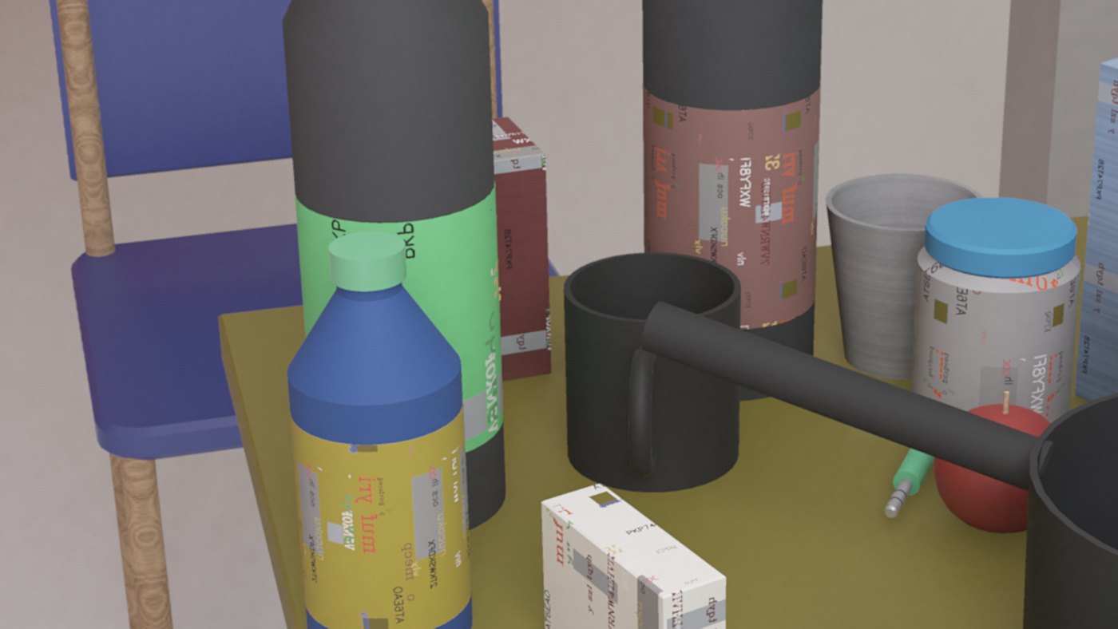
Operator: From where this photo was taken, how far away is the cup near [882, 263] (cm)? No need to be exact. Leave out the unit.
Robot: 112
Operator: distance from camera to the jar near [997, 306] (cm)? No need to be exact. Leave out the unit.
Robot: 105
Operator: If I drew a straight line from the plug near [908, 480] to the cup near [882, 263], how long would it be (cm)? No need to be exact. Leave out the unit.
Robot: 13
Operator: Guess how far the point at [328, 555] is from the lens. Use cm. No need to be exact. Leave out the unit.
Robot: 90
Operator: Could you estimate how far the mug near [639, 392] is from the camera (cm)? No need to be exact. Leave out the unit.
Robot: 99
